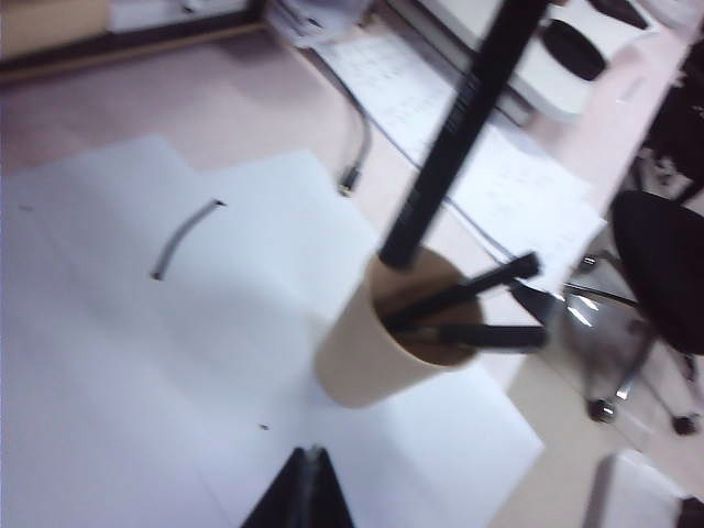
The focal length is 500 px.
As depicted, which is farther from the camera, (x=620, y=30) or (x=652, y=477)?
(x=620, y=30)

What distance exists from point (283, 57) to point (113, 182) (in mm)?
229

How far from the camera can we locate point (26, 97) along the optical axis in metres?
0.326

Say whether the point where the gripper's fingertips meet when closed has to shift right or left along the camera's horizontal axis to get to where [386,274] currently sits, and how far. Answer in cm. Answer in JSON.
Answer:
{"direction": "right", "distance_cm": 2.4}

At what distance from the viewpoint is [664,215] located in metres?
1.498

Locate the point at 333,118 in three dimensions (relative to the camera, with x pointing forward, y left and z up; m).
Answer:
(0.463, 0.025, 0.136)

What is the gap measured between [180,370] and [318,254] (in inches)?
5.12

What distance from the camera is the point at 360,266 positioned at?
0.378 metres

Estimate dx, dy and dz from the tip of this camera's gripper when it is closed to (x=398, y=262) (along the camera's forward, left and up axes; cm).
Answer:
(12.7, -2.6, 3.9)

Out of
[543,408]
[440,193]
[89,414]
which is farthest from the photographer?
[543,408]

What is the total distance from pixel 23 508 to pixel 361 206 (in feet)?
0.961

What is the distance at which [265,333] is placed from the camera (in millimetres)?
311

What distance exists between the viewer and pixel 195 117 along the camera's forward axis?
38.4 centimetres

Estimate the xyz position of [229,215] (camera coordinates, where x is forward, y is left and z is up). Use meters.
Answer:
(0.349, 0.092, 0.035)

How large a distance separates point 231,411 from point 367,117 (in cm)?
32.1

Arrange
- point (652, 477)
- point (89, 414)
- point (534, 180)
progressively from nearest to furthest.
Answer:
1. point (89, 414)
2. point (652, 477)
3. point (534, 180)

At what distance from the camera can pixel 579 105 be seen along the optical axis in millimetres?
600

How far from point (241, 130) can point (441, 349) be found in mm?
244

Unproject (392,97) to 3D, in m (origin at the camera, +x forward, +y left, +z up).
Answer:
(0.526, -0.032, 0.177)

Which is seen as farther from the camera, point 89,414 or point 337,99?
point 337,99

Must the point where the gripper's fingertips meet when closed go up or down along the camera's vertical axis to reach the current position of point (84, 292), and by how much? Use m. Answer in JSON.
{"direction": "up", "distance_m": 0.023}

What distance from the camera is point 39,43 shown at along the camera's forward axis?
0.289 m

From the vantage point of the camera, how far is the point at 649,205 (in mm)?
1490

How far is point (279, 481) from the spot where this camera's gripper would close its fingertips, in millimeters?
11

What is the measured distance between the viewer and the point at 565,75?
0.635 metres

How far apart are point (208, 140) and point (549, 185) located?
0.383 m

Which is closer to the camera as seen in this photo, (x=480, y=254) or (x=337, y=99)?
(x=480, y=254)
